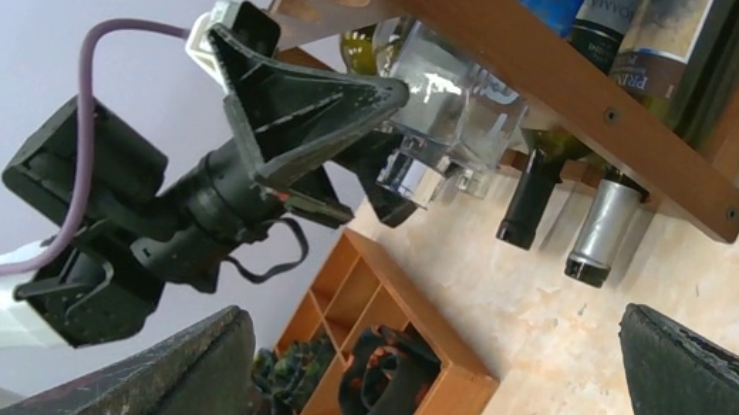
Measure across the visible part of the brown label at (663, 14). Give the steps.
Actual span ≈ 4.1 cm
Edge pixels: (642, 5), (701, 30)
Span in the image = √((701 − 642)² + (30 − 5)²) = 64 px
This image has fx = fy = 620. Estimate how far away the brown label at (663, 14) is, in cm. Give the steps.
Distance = focal length × actual span / span in the image = 620 × 4.1 / 64 = 39.7 cm
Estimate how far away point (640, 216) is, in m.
0.43
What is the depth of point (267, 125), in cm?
31.0
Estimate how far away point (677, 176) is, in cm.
33.5
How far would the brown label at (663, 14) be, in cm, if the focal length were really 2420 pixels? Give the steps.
Distance = focal length × actual span / span in the image = 2420 × 4.1 / 64 = 155.0 cm
